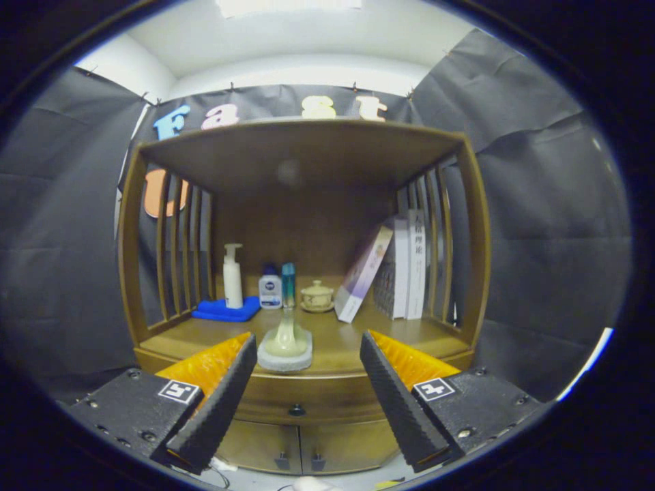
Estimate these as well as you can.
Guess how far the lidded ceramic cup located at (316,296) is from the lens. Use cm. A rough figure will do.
Around 50 cm.
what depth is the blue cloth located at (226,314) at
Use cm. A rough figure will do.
Around 42 cm.
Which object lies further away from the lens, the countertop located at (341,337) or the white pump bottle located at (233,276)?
The white pump bottle.
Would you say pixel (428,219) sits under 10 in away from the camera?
No.
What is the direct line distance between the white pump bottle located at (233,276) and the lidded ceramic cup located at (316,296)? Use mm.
Around 208 mm.
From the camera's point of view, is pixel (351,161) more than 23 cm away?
Yes.
